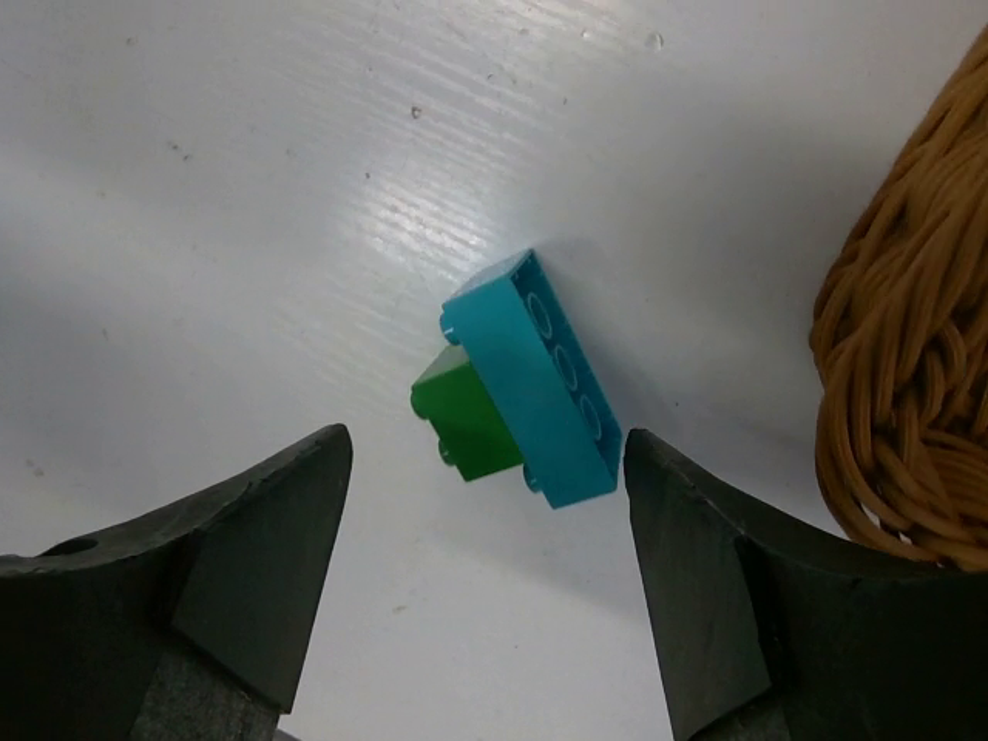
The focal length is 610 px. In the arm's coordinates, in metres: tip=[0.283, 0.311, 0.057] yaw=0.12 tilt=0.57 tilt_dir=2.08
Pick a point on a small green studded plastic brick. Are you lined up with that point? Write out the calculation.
Small green studded plastic brick: pixel (463, 416)
Going straight down, the gripper lands at: (495, 424)
Error right in the picture ≈ -0.009 m
Error up in the picture ≈ 0.001 m
Picture right, in the arm's axes = (cos(yaw), sin(yaw)) = (cos(0.12), sin(0.12)) = (0.993, 0.120)
Picture up, in the arm's axes = (-sin(yaw), cos(yaw)) = (-0.120, 0.993)
Move = error right × picture right + error up × picture up = -0.009 × (0.993, 0.120) + 0.001 × (-0.120, 0.993) = (-0.009, 0.000) m
Goal = tip + move = (0.283, 0.311) + (-0.009, 0.000) = (0.274, 0.311) m
Distance to move = √((-0.009)² + 0.000²) = 0.009 m
Lined up (within 0.02 m)? 0.009 < 0.02, so yes
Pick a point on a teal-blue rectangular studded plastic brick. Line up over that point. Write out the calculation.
Teal-blue rectangular studded plastic brick: pixel (539, 380)
Going straight down, the gripper lands at: (495, 424)
Error right in the picture ≈ 0.012 m
Error up in the picture ≈ 0.014 m
Picture right, in the arm's axes = (cos(yaw), sin(yaw)) = (cos(0.12), sin(0.12)) = (0.993, 0.120)
Picture up, in the arm's axes = (-sin(yaw), cos(yaw)) = (-0.120, 0.993)
Move = error right × picture right + error up × picture up = 0.012 × (0.993, 0.120) + 0.014 × (-0.120, 0.993) = (0.010, 0.015) m
Goal = tip + move = (0.283, 0.311) + (0.010, 0.015) = (0.293, 0.326) m
Distance to move = √(0.010² + 0.015²) = 0.018 m
Lined up before the move (within 0.02 m)? 0.018 < 0.02, so yes
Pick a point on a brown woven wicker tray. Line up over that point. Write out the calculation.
Brown woven wicker tray: pixel (911, 386)
Going straight down, the gripper lands at: (495, 424)
Error right in the picture ≈ 0.082 m
Error up in the picture ≈ 0.030 m
Picture right, in the arm's axes = (cos(yaw), sin(yaw)) = (cos(0.12), sin(0.12)) = (0.993, 0.120)
Picture up, in the arm's axes = (-sin(yaw), cos(yaw)) = (-0.120, 0.993)
Move = error right × picture right + error up × picture up = 0.082 × (0.993, 0.120) + 0.030 × (-0.120, 0.993) = (0.078, 0.040) m
Goal = tip + move = (0.283, 0.311) + (0.078, 0.040) = (0.361, 0.351) m
Distance to move = √(0.078² + 0.040²) = 0.088 m
Lined up before the move (within 0.02 m)? 0.088 ≥ 0.02, so no
